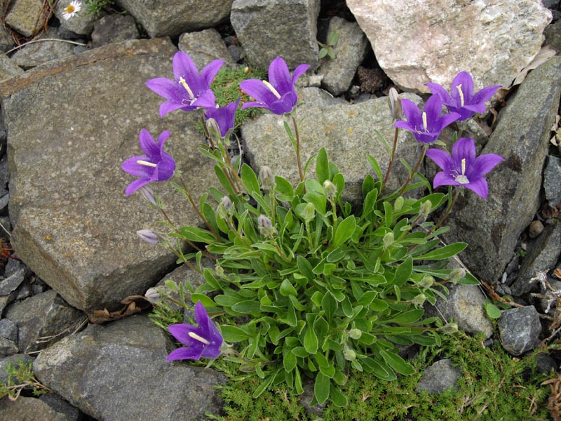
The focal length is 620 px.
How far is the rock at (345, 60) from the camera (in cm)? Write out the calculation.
Edge pixels: (351, 22), (334, 95)
Real span ≈ 7.8 cm
Span in the image = √((351 − 334)² + (95 − 22)²) = 75 px
Depth = focal length × real span / span in the image = 620 × 7.8 / 75 = 64.5 cm
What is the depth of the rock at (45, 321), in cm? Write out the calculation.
Edge pixels: (16, 343), (84, 314)
Real span ≈ 6.1 cm
Span in the image = √((84 − 16)² + (343 − 314)²) = 74 px
Depth = focal length × real span / span in the image = 620 × 6.1 / 74 = 51.1 cm
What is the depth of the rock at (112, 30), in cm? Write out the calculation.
Edge pixels: (91, 36), (137, 27)
Real span ≈ 5.0 cm
Span in the image = √((137 − 91)² + (36 − 27)²) = 47 px
Depth = focal length × real span / span in the image = 620 × 5.0 / 47 = 66.0 cm
